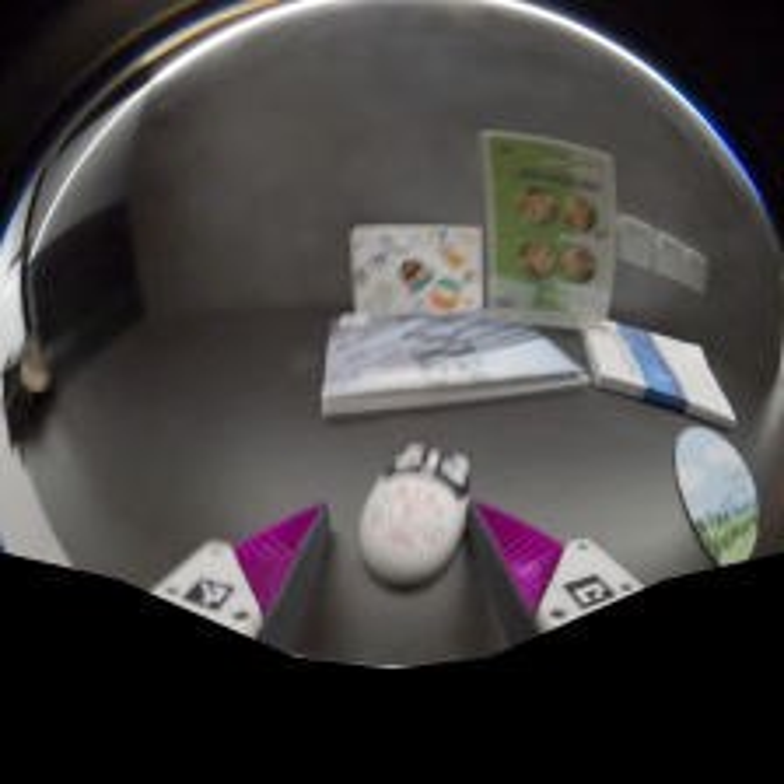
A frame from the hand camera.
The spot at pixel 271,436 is 0.00 metres above the table.
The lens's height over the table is 0.19 metres.
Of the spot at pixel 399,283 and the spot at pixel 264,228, the spot at pixel 264,228 is higher.
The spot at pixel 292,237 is 0.14 metres above the table.
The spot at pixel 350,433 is 0.00 metres above the table.
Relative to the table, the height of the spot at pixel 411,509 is 0.04 metres.
